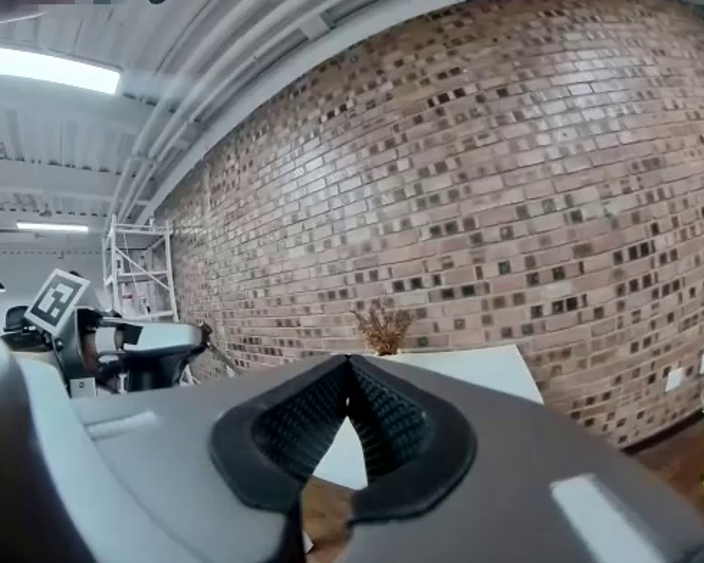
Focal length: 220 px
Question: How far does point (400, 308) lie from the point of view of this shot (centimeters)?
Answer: 88.6 centimeters

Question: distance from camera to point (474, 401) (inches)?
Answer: 2.7 inches

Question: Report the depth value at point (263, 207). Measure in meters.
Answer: 1.188 meters

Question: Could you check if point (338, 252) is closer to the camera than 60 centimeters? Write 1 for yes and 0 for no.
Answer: 0

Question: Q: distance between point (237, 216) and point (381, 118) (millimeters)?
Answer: 1085 millimeters

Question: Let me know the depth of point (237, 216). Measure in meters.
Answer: 1.316 meters

